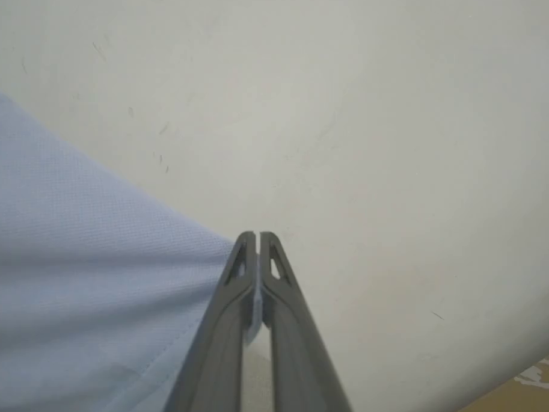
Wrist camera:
Of the spot at pixel (366, 174) and the spot at pixel (466, 291), which one is farther from the camera?
=> the spot at pixel (466, 291)
Could you work out the distance between the spot at pixel (366, 174) and the spot at pixel (404, 184)? (Unit: m)
=> 0.072 m
Given the spot at pixel (136, 73) and the spot at pixel (404, 184), return the one closer to the camera.
=> the spot at pixel (136, 73)
